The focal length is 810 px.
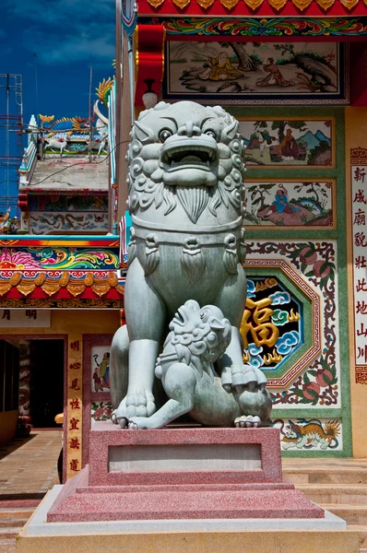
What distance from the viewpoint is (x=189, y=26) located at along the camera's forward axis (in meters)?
7.35

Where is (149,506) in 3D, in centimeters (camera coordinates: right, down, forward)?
(-15, 106, 372)

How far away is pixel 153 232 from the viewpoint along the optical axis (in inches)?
175

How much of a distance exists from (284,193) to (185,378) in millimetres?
4511

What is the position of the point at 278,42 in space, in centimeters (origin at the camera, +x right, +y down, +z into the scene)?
(96, -236, 818)

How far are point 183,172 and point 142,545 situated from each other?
1.98 meters

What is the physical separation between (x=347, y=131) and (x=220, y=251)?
14.0ft

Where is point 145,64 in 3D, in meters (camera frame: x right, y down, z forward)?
(-0.35, -1.95, 7.41)

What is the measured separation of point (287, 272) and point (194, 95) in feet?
6.67

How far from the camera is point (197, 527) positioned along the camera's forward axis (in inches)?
141

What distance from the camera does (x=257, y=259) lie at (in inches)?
318

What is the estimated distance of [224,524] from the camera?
3.60m

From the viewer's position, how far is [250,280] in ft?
26.5

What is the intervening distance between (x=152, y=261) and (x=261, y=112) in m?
4.27

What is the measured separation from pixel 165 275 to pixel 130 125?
6.57 m

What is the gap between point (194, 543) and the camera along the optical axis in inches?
139

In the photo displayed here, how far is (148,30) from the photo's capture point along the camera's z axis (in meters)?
7.23

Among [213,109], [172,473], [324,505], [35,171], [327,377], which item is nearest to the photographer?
[172,473]

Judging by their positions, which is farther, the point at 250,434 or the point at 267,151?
the point at 267,151

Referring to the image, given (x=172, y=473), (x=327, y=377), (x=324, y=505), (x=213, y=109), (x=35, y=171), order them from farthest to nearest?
(x=35, y=171) → (x=327, y=377) → (x=324, y=505) → (x=213, y=109) → (x=172, y=473)

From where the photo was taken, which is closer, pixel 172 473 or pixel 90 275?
pixel 172 473

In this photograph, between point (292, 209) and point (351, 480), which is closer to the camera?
point (351, 480)

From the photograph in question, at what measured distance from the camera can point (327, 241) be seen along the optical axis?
8.17 m
